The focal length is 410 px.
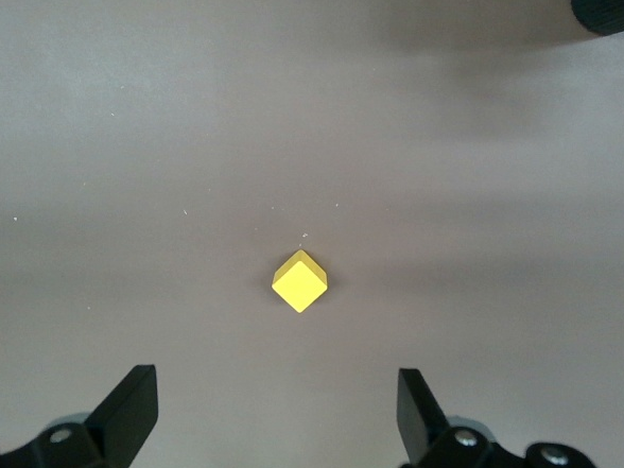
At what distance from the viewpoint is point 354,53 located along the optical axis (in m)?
0.47

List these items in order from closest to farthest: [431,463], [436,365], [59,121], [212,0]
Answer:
1. [431,463]
2. [212,0]
3. [59,121]
4. [436,365]

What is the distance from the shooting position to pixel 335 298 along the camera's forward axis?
555 millimetres

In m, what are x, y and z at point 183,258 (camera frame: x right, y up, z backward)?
(-0.170, -0.032, -0.540)

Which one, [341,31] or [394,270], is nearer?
[341,31]

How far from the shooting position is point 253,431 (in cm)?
61.2

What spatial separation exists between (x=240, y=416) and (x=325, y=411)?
0.12 metres

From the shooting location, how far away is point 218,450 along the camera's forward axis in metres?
0.62

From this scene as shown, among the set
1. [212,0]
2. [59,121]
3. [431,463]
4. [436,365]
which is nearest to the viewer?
[431,463]

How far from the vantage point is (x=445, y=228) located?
52.9cm

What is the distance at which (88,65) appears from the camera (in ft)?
1.57

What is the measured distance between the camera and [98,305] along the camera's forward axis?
21.99 inches

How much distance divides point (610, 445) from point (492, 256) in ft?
1.19

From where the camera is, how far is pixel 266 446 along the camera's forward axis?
619mm

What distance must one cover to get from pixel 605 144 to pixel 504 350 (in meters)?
0.30

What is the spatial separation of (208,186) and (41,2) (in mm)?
278

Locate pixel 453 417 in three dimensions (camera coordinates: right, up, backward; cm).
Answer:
(20.7, -26.9, -60.3)

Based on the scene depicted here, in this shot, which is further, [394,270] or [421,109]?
[394,270]

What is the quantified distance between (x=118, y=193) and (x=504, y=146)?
48.6 cm

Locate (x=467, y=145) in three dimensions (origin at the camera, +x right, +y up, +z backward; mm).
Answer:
(190, 108, -502)

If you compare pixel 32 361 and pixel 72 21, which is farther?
pixel 32 361

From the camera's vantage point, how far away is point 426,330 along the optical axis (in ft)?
1.86

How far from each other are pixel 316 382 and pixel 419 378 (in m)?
0.48
